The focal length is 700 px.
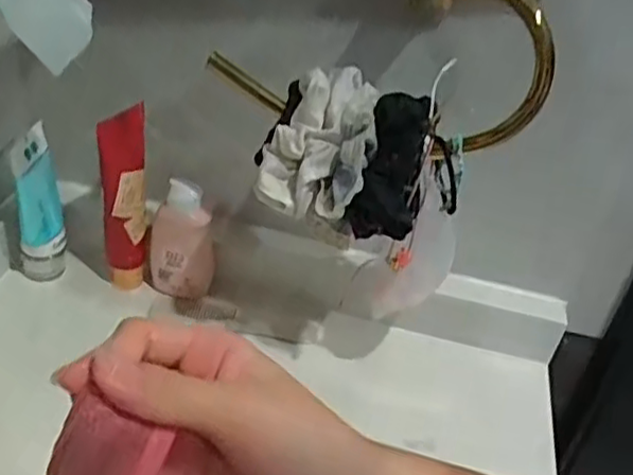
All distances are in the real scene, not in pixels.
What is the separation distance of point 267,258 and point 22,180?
8.48 inches

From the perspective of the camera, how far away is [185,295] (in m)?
0.624

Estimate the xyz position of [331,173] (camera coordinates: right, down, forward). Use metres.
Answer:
(0.010, -0.041, 0.454)

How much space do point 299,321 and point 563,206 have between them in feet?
0.830

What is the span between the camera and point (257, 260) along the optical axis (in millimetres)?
630

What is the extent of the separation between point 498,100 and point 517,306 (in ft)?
0.673

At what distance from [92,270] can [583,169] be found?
0.433m

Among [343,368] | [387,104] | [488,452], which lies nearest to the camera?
[387,104]

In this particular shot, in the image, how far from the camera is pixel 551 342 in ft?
1.978

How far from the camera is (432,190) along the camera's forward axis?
0.483 m

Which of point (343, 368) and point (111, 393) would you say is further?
point (343, 368)

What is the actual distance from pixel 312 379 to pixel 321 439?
32.3cm

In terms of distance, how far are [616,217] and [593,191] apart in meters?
0.066

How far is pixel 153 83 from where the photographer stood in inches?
23.08

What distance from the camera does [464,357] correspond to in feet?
2.081

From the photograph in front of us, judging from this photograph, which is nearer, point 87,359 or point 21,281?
point 87,359

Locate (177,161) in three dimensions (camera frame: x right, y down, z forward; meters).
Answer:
(-0.123, -0.067, 0.619)

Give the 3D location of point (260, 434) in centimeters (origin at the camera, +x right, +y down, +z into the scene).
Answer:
(-1.9, 6.6, 23.5)

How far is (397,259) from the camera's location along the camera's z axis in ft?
1.643

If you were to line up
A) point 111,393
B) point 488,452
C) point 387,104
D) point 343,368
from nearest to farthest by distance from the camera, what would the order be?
point 111,393 → point 387,104 → point 343,368 → point 488,452

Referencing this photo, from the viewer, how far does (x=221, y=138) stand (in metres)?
0.592

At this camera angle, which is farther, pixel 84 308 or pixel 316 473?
pixel 84 308

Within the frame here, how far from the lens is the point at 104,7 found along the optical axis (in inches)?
22.44
